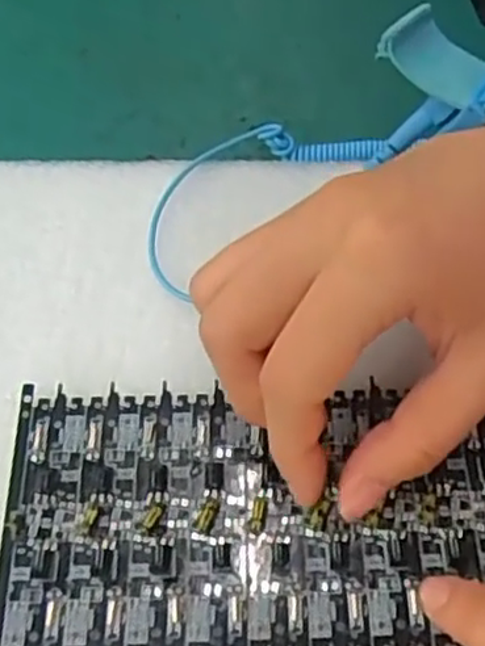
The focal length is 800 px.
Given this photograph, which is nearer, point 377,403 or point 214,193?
point 377,403

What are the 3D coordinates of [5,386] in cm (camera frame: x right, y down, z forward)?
(-7.3, 1.9, 25.3)

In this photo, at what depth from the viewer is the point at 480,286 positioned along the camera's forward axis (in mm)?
195

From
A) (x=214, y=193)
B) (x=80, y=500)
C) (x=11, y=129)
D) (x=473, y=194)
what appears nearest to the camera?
(x=473, y=194)

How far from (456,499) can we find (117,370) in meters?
0.108

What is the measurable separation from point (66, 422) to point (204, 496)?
0.047 metres

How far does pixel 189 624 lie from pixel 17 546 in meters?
0.052

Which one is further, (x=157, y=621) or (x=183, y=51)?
(x=183, y=51)

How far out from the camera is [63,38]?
34.4 centimetres

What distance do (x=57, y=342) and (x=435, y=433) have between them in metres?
0.122

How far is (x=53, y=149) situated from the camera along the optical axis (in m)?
0.314

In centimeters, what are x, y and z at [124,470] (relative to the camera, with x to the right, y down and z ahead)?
(-3.4, 4.2, 23.5)

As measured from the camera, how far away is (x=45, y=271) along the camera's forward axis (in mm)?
273

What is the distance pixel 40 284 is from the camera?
270mm

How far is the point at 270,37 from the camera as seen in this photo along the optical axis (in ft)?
1.122

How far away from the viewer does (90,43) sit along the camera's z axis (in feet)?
1.117

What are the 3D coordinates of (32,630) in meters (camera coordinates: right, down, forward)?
(-0.054, 0.079, 0.216)

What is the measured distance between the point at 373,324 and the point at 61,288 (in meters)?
0.122

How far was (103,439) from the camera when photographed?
240mm

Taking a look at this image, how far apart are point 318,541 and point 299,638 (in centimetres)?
2.5

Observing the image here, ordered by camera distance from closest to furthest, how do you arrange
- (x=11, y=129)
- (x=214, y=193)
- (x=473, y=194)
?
(x=473, y=194) → (x=214, y=193) → (x=11, y=129)

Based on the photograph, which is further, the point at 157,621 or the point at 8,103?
the point at 8,103

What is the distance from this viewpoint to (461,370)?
202 mm
